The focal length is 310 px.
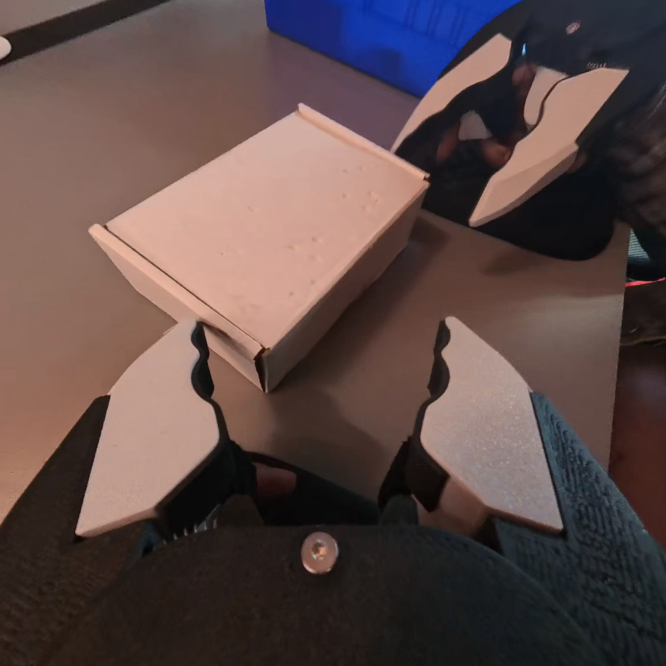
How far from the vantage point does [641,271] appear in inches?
13.69

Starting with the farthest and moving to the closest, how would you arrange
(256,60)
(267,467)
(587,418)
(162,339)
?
(256,60)
(587,418)
(267,467)
(162,339)

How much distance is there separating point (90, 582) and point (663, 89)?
0.364m

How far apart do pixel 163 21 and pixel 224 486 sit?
514mm

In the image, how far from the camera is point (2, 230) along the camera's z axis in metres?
0.197

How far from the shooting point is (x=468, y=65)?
7.85 inches

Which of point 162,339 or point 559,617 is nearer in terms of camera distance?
point 559,617

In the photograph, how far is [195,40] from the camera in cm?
34.5

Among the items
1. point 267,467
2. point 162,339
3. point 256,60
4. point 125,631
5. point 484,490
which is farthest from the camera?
point 256,60

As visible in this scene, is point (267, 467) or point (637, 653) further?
point (267, 467)

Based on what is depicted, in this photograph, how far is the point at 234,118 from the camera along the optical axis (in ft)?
0.944

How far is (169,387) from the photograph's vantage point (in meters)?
0.085

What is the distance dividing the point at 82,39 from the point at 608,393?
560mm

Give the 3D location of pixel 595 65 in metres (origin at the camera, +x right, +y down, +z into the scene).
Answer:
(0.137, -0.141, 0.172)

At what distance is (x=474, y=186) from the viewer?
0.254m

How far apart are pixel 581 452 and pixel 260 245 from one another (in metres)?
0.141

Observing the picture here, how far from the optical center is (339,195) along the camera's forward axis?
177 mm

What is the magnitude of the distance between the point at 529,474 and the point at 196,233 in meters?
0.158

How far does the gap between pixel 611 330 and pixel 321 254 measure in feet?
0.704

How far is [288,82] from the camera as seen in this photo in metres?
0.330

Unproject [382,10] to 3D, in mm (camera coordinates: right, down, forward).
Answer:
(45, -306, 304)

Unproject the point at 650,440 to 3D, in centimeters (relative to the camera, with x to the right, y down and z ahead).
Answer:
(18.5, 6.3, 19.0)

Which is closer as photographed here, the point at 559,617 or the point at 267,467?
the point at 559,617
